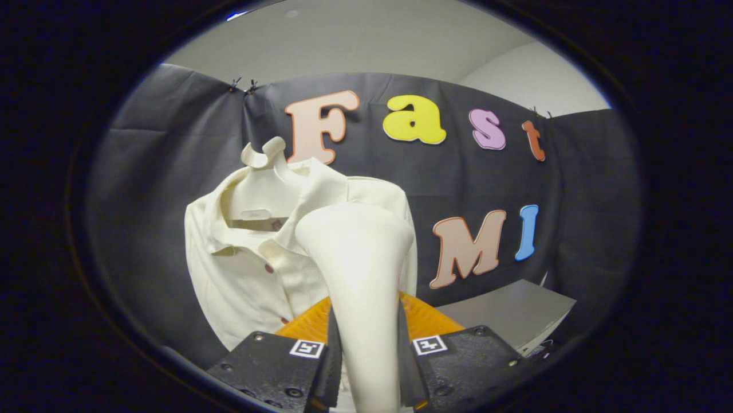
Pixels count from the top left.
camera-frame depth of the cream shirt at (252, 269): 20.3 centimetres
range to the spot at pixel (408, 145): 55.5 centimetres
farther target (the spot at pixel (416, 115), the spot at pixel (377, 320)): the spot at pixel (416, 115)
